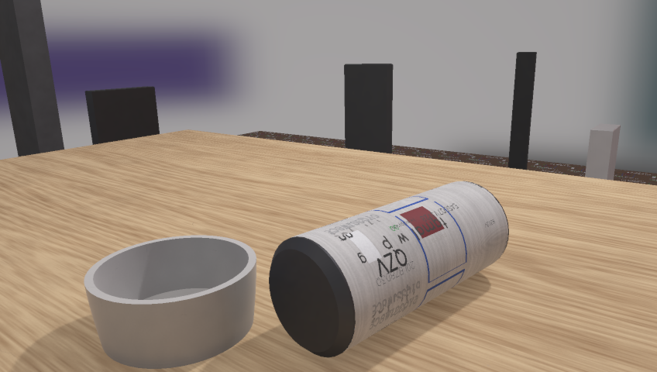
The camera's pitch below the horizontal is 15 degrees.
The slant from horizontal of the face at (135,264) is 85 degrees.
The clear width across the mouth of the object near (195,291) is 70 millimeters.
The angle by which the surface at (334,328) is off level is 89 degrees.
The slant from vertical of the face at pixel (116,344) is 7 degrees.
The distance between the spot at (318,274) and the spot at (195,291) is 102 millimeters.
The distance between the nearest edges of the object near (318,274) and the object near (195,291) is 8 millimeters.
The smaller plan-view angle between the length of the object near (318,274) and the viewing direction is 47 degrees.
